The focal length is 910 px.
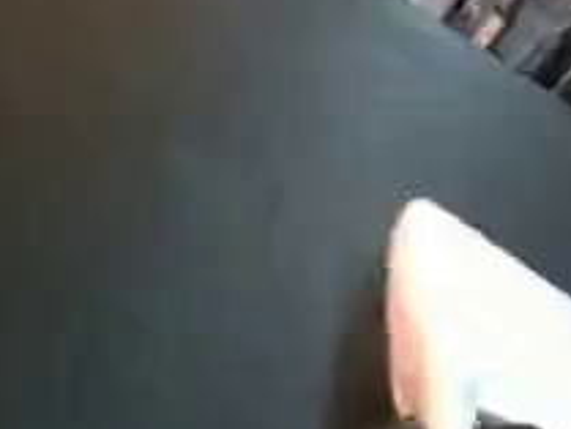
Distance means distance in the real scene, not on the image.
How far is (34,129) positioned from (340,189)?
11.7 centimetres

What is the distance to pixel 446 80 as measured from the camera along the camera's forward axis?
533 millimetres

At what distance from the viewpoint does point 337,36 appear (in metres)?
0.485

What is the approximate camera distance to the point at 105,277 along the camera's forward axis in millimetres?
238

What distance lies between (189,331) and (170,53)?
15.8 cm

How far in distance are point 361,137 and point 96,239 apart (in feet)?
0.563

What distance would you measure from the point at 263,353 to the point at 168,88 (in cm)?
13.0

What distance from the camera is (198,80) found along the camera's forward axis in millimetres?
358

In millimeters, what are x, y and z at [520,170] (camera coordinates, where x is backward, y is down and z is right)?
(-470, -23, 126)

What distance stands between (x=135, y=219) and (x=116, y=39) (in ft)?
0.364

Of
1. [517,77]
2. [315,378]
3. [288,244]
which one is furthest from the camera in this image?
[517,77]

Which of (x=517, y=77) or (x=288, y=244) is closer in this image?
(x=288, y=244)

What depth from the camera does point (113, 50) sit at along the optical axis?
340 mm

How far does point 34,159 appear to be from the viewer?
0.262 metres

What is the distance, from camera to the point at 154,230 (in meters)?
0.265

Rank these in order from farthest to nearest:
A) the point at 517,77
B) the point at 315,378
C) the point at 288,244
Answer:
the point at 517,77 > the point at 288,244 > the point at 315,378

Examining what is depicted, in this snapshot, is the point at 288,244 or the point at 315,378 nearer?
the point at 315,378

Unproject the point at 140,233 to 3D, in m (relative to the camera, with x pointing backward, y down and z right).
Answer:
(-0.260, 0.005, -0.039)

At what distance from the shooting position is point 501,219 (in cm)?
40.1

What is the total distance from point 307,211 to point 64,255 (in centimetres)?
10.3

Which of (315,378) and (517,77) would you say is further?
(517,77)

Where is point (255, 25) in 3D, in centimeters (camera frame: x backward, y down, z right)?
(-43.6, -8.9, -1.3)

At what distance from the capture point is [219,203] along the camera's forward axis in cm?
29.4
